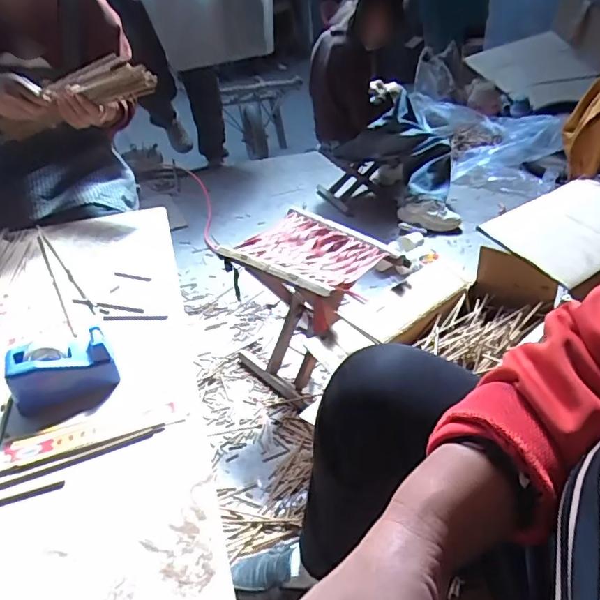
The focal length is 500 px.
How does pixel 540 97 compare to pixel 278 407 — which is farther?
pixel 540 97

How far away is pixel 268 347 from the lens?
48.78 inches

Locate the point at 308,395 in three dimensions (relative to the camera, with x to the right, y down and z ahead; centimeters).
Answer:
(1.9, 20.4, 106.7)

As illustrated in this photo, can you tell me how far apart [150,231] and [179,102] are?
80.05 inches

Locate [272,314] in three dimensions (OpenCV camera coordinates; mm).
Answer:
(-75, 39, 1359)

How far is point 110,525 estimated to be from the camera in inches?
15.35

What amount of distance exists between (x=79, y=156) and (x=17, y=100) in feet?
0.934

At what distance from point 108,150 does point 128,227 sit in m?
0.453

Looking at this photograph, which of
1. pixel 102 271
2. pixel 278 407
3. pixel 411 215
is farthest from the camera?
pixel 411 215

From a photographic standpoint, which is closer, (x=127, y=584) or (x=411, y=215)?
(x=127, y=584)

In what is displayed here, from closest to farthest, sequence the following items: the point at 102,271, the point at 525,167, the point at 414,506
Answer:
the point at 414,506
the point at 102,271
the point at 525,167

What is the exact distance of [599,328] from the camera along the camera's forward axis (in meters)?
0.309

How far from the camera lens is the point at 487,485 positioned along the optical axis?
281mm

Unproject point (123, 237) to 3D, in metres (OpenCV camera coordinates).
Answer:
(-0.291, -0.103, 0.827)

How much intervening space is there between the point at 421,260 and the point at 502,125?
4.007 ft

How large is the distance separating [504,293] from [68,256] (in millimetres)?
787

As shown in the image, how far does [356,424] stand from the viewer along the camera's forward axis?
0.492m

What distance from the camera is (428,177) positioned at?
5.609 feet

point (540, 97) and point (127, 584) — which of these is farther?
point (540, 97)

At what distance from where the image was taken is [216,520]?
15.26 inches

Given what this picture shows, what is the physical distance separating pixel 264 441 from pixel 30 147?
828 millimetres

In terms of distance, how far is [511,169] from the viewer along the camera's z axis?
6.443ft

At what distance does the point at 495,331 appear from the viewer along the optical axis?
90.9cm
